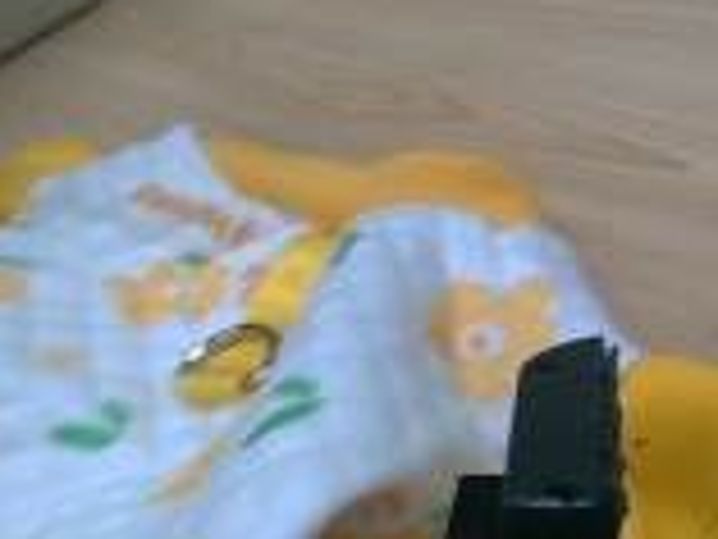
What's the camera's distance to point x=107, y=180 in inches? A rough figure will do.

11

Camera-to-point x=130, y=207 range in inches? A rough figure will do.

10

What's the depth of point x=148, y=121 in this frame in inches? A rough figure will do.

14

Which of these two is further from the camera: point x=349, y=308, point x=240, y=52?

point x=240, y=52

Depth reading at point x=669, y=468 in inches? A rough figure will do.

7

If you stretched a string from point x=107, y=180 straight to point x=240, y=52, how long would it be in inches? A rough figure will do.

4

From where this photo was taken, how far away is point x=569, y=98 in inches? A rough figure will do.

12

